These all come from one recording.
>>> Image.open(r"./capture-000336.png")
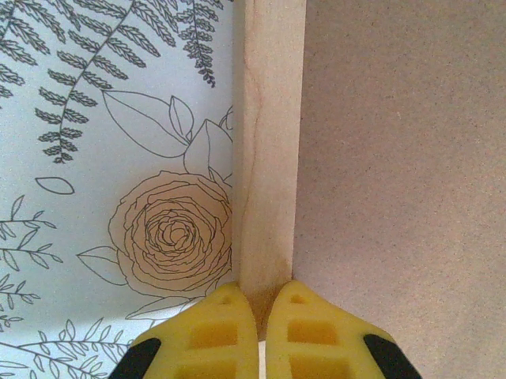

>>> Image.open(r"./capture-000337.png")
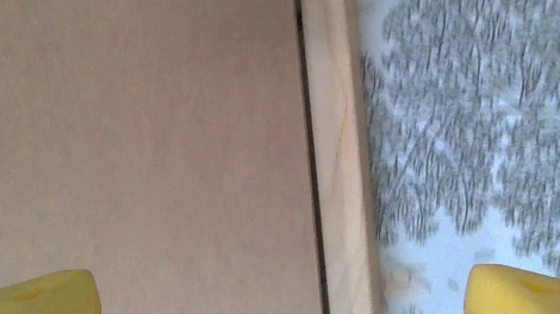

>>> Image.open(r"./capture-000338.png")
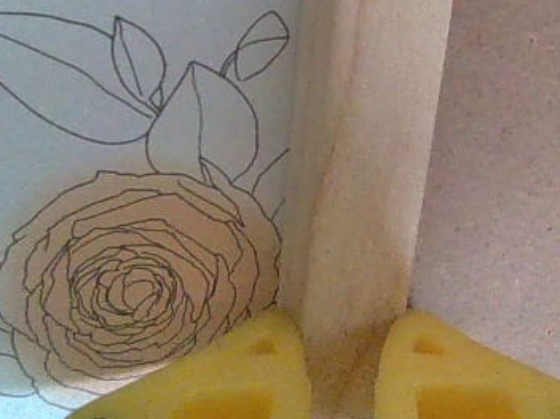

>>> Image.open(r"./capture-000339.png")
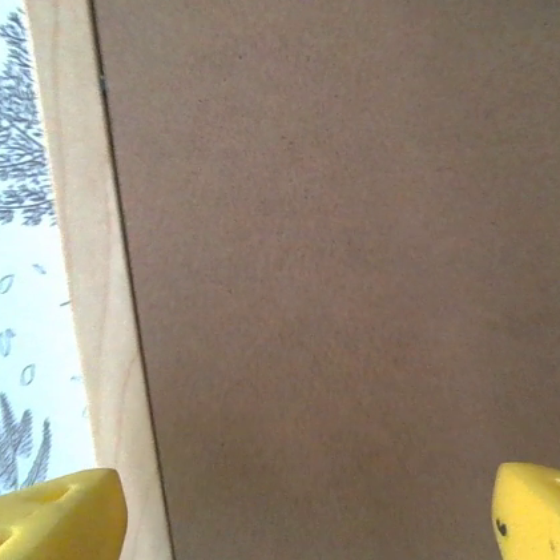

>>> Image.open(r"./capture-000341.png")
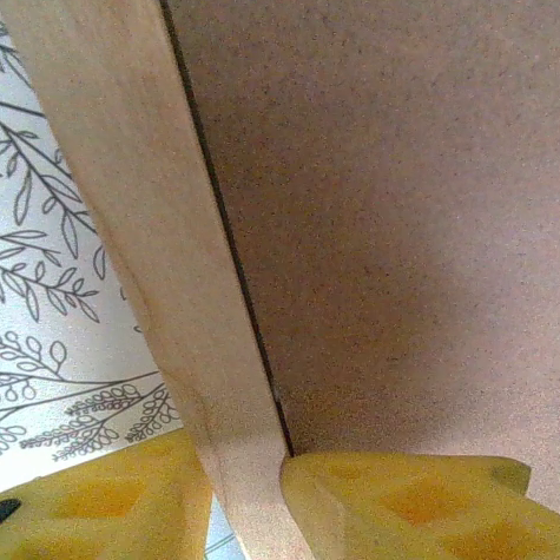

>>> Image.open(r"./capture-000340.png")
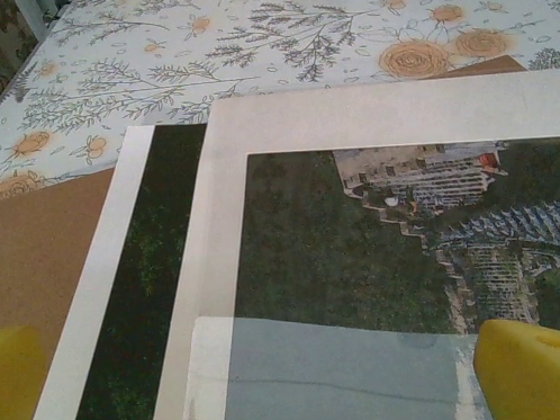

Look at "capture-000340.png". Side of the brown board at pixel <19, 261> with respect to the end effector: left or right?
Left.
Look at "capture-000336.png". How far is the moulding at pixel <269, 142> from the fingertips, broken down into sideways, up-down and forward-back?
Right 2 mm, up 47 mm, forward 11 mm.
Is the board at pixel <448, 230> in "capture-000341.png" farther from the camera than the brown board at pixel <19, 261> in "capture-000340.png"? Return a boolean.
False
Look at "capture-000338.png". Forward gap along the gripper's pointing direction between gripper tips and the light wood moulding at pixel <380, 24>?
Roughly 6 mm.
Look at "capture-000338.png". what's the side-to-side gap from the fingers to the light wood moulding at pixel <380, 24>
Right 5 mm.
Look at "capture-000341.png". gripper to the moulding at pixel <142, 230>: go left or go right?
Left.
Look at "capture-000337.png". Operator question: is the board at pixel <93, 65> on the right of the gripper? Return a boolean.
False
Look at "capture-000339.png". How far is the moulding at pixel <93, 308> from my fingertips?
Roughly 74 mm.
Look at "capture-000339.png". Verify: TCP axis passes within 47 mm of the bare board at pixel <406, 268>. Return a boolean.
True
